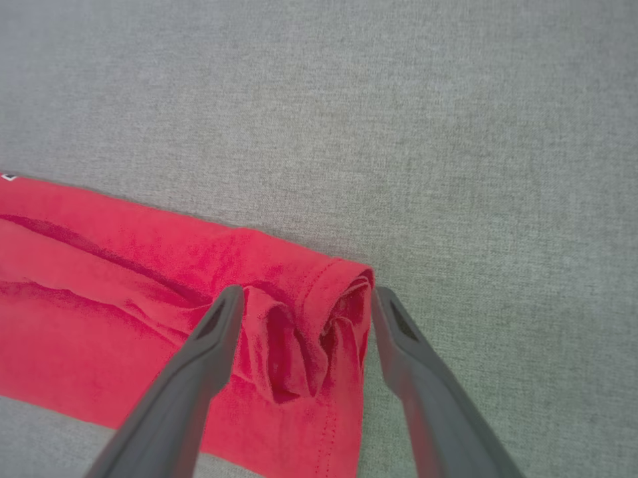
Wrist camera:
[INFO] point [65, 168] distance from viewpoint: 0.20 metres
[INFO] measured distance point [506, 235] to point [22, 439]: 0.29 metres
[INFO] distance camera to point [38, 171]: 0.20 metres
[INFO] distance between point [65, 168] and point [171, 215]: 0.09 metres
[INFO] farther one between point [415, 129] and point [495, 311]: point [415, 129]
[INFO] point-to-point distance point [415, 129]–point [495, 311]: 0.10 metres
[INFO] viewer distance to point [22, 439]: 0.18 metres
